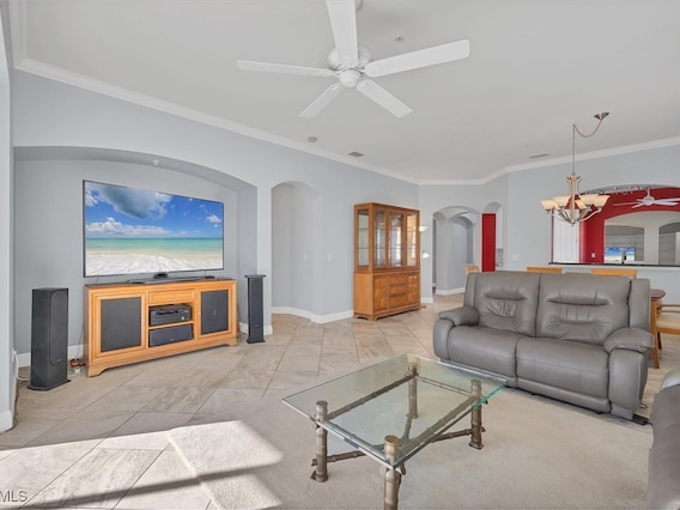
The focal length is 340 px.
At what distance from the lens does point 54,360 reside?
2.81m

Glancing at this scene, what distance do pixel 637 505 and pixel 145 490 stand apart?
2.36m

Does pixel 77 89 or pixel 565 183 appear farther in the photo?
pixel 565 183

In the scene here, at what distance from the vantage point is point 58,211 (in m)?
3.41

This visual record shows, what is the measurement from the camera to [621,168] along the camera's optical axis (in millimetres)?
5588

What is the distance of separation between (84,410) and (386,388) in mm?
2269

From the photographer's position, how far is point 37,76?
288 cm

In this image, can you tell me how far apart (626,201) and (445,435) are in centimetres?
828

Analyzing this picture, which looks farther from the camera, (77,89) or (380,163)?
(380,163)

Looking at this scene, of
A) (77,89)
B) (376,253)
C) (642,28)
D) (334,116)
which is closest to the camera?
(642,28)

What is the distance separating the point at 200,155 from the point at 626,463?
14.8 feet

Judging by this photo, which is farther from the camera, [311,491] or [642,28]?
[642,28]

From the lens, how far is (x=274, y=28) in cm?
248

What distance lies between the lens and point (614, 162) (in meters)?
5.65

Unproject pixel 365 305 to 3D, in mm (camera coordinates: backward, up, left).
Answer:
(-5874, -881, -430)

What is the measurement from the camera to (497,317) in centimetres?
349

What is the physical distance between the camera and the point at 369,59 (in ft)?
7.94

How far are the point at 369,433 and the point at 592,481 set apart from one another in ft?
3.96

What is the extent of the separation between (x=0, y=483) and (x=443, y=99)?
4.49 m

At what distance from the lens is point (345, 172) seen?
5.97 m

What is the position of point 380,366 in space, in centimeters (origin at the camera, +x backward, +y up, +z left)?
(-255, -84, -29)

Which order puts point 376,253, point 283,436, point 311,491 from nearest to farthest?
1. point 311,491
2. point 283,436
3. point 376,253

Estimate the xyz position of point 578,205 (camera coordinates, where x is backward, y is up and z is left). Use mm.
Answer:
(-4719, 671, -3218)
